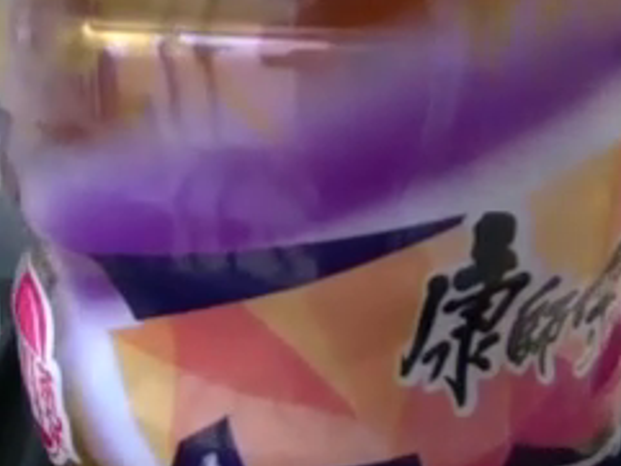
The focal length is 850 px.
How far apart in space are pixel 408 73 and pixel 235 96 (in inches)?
0.46

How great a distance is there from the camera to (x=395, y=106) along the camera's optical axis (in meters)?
0.059

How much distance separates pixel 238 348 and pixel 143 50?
0.90 inches

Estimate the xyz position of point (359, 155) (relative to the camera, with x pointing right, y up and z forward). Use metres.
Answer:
(0.003, 0.005, 0.059)

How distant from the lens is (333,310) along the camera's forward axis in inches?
2.47

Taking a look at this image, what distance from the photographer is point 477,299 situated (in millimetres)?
66

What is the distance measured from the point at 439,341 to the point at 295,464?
1.5cm

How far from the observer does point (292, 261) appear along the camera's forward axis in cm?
6.1

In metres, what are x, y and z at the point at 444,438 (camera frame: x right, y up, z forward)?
(0.011, -0.017, 0.069)

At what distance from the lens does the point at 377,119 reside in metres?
0.059

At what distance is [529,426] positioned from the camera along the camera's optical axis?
0.072 m

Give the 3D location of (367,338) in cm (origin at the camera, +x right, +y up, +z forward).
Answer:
(0.4, -0.8, 6.4)

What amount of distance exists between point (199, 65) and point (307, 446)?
1.20 inches

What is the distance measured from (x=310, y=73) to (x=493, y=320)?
0.080 feet

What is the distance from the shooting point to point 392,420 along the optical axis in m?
0.067

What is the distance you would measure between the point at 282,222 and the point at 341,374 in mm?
13

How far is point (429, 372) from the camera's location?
6.6 centimetres

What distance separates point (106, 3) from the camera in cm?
5.8
